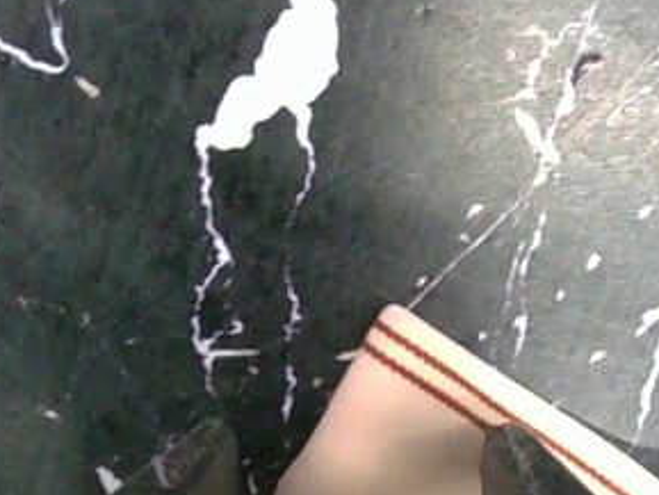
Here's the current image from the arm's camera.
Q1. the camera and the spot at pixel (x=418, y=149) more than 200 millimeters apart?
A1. No.

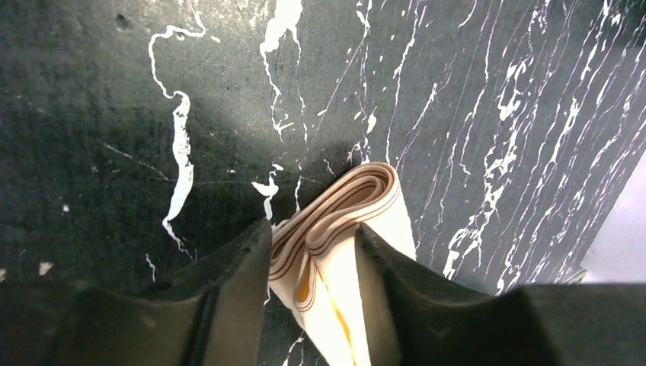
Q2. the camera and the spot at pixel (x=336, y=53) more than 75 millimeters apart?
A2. Yes.

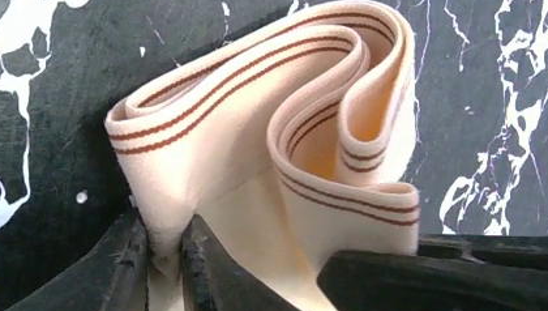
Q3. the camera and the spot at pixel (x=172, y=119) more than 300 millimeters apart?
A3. No.

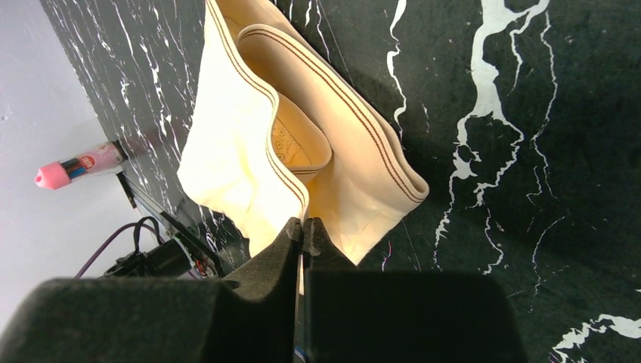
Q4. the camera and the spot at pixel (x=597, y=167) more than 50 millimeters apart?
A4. Yes.

